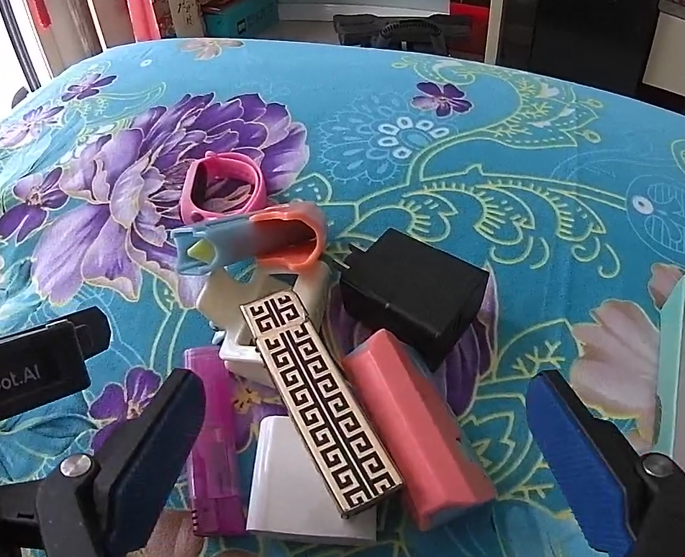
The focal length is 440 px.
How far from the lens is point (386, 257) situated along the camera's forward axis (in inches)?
7.34

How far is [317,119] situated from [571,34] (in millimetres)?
1022

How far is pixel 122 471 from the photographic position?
0.234 feet

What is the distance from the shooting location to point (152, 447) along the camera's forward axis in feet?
0.268

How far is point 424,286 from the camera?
17.4 centimetres

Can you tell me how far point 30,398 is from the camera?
0.099 m

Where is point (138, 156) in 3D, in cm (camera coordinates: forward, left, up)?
(28.7, 14.9, 8.6)

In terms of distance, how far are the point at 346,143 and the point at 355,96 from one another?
0.060 meters

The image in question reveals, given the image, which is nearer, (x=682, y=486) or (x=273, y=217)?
(x=682, y=486)

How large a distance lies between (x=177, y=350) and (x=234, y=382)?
0.033 m

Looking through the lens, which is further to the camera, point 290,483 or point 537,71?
point 537,71

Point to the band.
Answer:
(219, 191)

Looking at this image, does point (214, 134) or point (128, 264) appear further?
point (214, 134)

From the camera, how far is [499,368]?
17.6 cm

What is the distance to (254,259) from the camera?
0.180 meters

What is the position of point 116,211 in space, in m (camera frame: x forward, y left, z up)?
(0.252, 0.144, 0.041)

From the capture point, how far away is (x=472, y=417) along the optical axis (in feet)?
0.540

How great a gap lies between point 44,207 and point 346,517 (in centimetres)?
28.6
